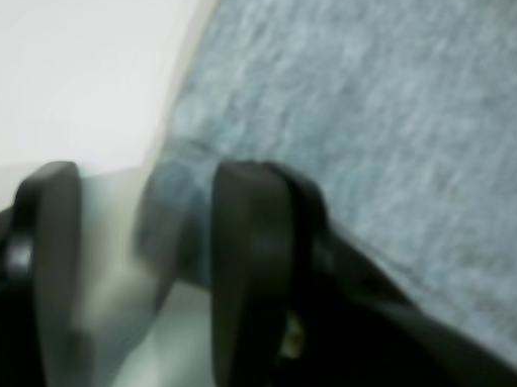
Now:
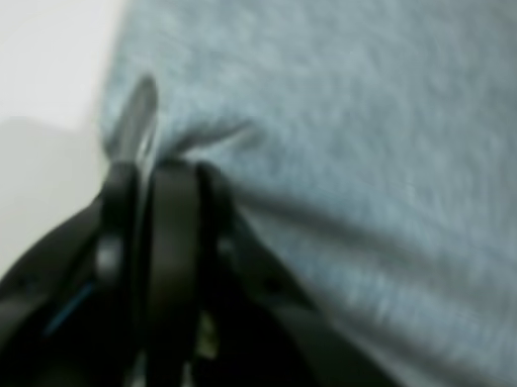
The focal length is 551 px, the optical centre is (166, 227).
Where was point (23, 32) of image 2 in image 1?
[73, 40]
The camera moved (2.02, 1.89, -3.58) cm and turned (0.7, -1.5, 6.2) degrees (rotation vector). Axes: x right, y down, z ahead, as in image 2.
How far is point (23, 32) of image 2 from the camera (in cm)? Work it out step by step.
In image 1: (73, 40)
Lens distortion: small
Corrected for the turn = (73, 40) rotated by (-0.7, 1.5, -6.2) degrees = (69, 59)
Parallax in x = 69 − 23 = 46 px
Pixels from centre = 69 − 166 = -97 px
Depth = (focal length × move right − pixels from centre × move ahead) / parallax = (551 × 2.02 − (-97) × (-3.58)) / 46 = (1113.02 − 347.26) / 46 = 765.76 / 46 = 16.6 cm
